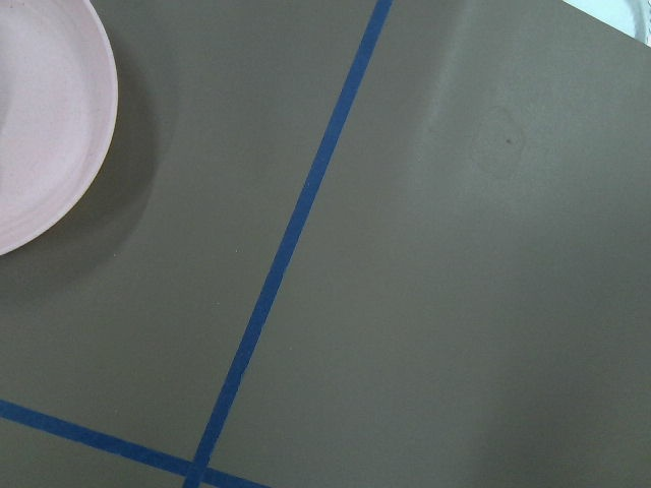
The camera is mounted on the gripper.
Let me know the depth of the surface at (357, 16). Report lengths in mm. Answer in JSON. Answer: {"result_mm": 322}
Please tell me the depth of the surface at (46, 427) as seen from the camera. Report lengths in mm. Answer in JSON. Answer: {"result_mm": 287}
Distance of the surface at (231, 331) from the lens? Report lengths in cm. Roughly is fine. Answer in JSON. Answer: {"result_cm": 30}
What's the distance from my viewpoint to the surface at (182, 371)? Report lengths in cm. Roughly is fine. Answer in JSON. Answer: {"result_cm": 30}
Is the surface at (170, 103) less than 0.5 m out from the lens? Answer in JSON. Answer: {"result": true}
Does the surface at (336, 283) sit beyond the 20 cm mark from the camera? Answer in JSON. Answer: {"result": true}
